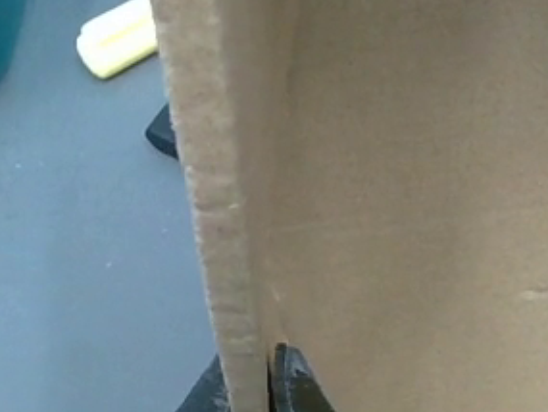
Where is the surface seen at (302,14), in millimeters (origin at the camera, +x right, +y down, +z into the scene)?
(5, -36, 145)

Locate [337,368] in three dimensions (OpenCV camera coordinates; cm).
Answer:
(1.6, 4.1, 18.7)

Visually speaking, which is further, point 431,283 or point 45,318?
point 45,318

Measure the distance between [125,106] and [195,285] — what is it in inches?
3.64

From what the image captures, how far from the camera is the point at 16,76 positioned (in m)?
0.330

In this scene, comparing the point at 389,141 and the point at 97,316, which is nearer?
the point at 389,141

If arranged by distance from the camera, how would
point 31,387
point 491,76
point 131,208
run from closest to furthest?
1. point 491,76
2. point 31,387
3. point 131,208

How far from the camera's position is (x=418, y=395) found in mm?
194

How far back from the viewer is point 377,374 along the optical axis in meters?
0.188

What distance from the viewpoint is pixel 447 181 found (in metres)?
0.161

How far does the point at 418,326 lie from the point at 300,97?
6.5cm

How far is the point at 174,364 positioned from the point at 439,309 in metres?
0.098

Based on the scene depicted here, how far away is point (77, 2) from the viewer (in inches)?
13.90

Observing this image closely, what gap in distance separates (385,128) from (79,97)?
19.4 cm

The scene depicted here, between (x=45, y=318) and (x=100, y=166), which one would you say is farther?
(x=100, y=166)

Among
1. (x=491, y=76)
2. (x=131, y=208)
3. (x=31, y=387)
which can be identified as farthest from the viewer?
(x=131, y=208)

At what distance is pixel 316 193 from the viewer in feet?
0.532

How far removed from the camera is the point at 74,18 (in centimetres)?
34.7

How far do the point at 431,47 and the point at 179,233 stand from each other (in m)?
0.143

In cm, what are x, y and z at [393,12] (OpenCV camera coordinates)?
(2.2, -3.6, 14.5)

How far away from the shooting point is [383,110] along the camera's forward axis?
0.154 metres

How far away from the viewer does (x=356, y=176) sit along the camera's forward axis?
161 millimetres

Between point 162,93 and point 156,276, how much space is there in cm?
8.7
